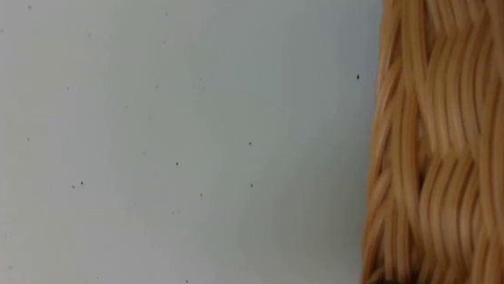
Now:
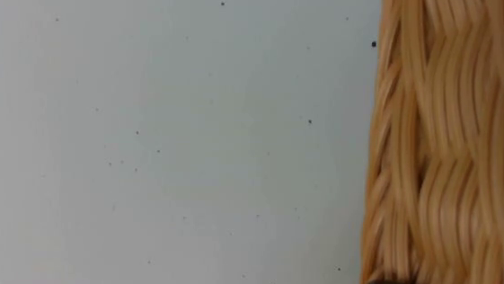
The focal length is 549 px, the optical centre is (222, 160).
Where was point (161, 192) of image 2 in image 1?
[35, 59]
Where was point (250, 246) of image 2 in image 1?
[148, 121]
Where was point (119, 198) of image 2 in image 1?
out of view
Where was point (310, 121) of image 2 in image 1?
out of view
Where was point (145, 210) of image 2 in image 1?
[16, 81]
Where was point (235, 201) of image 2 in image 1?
[129, 70]
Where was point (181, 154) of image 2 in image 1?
[58, 13]
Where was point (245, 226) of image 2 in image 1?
[142, 98]
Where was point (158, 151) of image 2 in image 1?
[28, 9]
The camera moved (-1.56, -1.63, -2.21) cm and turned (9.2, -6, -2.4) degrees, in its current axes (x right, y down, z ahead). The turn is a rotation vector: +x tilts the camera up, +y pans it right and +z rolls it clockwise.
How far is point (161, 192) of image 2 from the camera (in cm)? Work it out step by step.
Same point in image 1: (35, 59)
Lens distortion: small
Corrected for the turn = (35, 59) rotated by (-9.2, 6, 2.4) degrees = (102, 144)
Shift in x = 102 − 161 = -59 px
Pixels from centre = 102 − 222 = -120 px
Depth = (focal length × move right − pixels from centre × move ahead) / shift = (549 × (-1.56) − (-120) × (-2.21)) / (-59) = (-856.44 − 265.2) / (-59) = -1121.64 / (-59) = 19.0 cm
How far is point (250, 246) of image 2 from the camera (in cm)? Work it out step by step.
Same point in image 1: (148, 121)
Lens distortion: small
Corrected for the turn = (148, 121) rotated by (-9.2, 6, 2.4) degrees = (206, 208)
Shift in x = 206 − 250 = -44 px
Pixels from centre = 206 − 222 = -16 px
Depth = (focal length × move right − pixels from centre × move ahead) / shift = (549 × (-1.56) − (-16) × (-2.21)) / (-44) = (-856.44 − 35.36) / (-44) = -891.8 / (-44) = 20.3 cm
